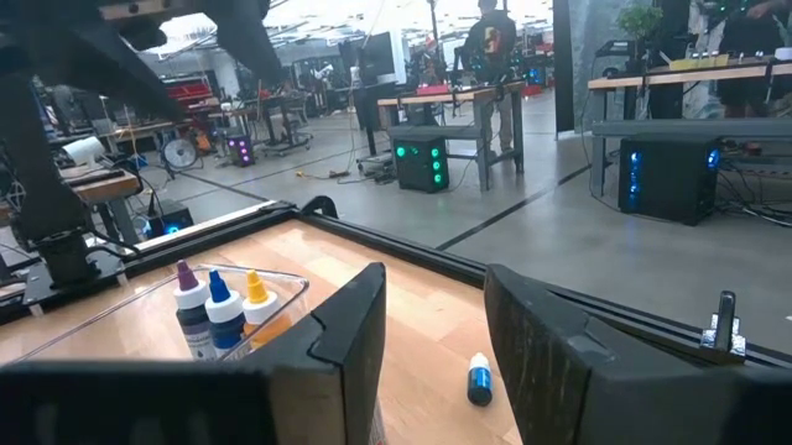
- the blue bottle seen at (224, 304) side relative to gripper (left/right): left
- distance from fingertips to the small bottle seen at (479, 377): 23.2 centimetres
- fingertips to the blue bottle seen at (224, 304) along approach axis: 17.2 centimetres
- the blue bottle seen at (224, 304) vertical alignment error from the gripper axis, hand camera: down 11.6 centimetres
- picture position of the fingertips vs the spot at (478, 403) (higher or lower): higher
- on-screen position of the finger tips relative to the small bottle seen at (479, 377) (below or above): above
